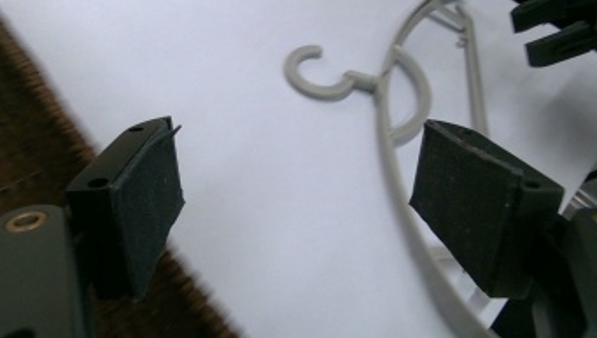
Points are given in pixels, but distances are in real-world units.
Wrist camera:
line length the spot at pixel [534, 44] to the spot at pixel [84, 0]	38.1 cm
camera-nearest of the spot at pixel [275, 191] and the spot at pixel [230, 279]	the spot at pixel [230, 279]
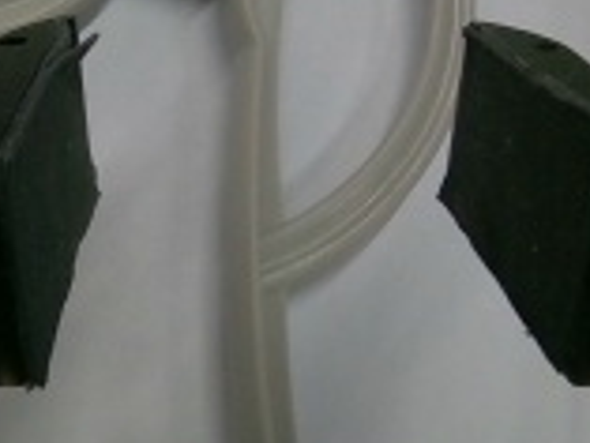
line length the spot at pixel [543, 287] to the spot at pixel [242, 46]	8.0 cm
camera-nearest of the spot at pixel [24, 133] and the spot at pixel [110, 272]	the spot at pixel [24, 133]
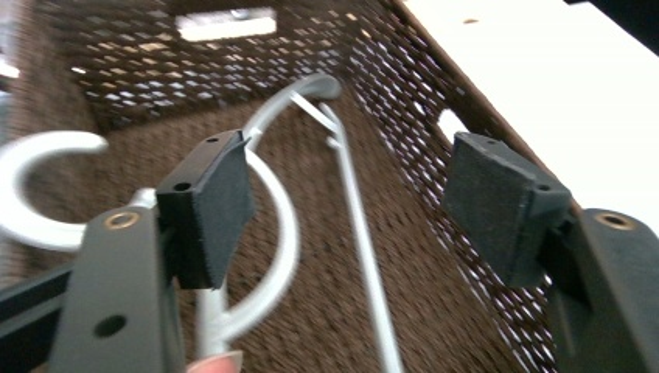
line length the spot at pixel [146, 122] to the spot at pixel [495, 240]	30.9 cm
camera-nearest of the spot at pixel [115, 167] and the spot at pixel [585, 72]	the spot at pixel [115, 167]
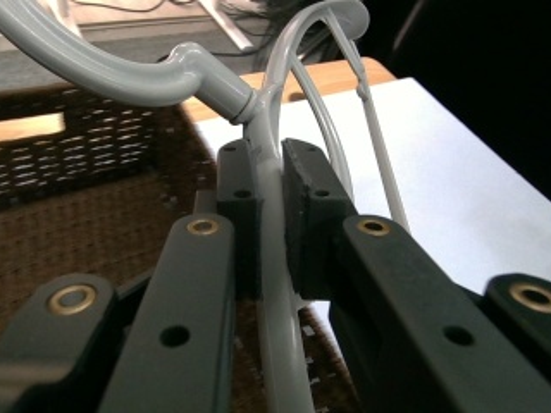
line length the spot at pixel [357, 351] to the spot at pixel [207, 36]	196.8 cm
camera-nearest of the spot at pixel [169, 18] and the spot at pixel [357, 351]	the spot at pixel [357, 351]
